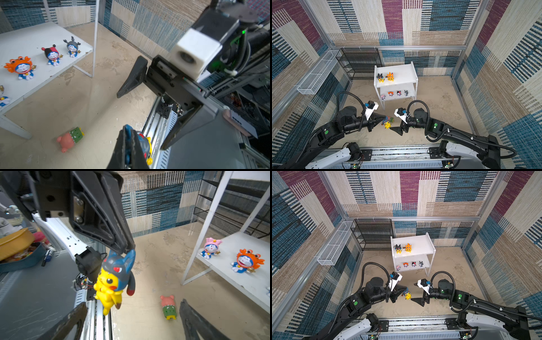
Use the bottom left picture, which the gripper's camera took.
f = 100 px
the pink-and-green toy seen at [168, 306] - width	4.0 centimeters.
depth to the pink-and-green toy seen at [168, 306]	29.4 centimeters.
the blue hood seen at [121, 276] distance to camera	9.5 centimeters.
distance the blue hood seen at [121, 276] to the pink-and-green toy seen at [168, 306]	26.8 centimeters.
